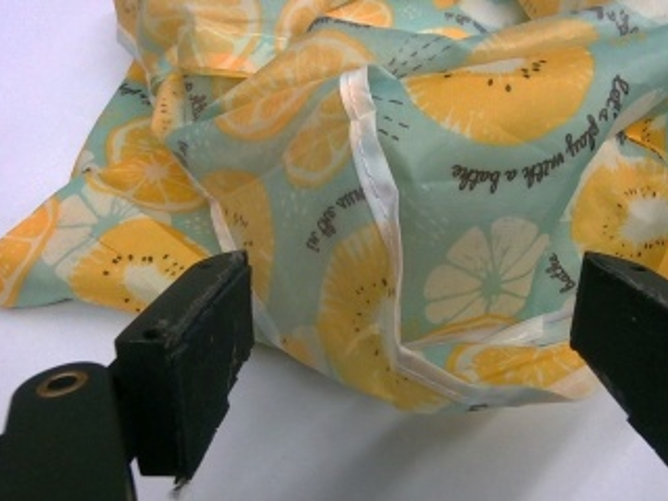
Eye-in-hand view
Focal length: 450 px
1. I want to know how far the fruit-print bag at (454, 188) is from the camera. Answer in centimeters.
roughly 11.0cm
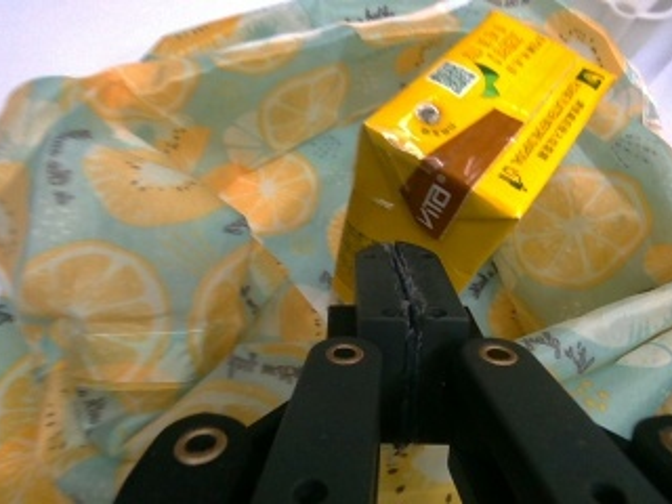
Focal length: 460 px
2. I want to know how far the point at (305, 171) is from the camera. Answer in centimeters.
roughly 22.1cm
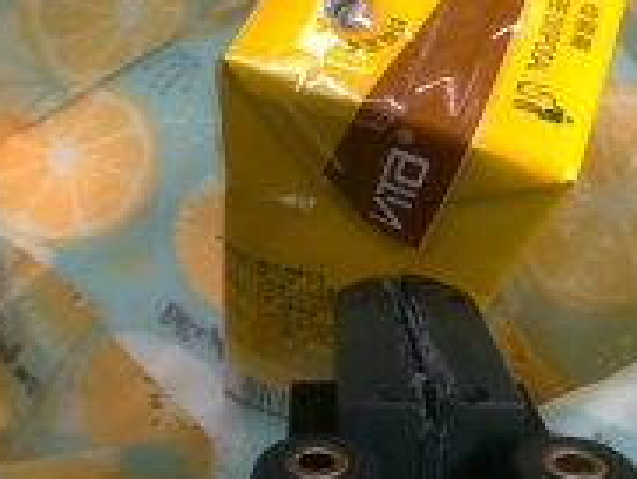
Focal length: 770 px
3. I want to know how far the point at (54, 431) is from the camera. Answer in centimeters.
roughly 16.0cm
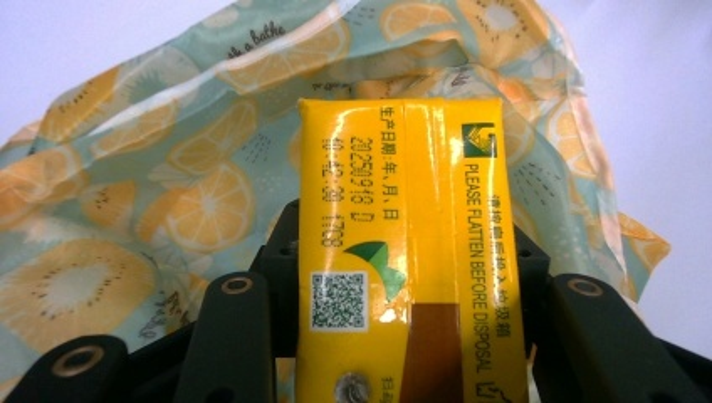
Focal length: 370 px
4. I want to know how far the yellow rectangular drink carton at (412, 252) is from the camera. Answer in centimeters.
roughly 7.0cm
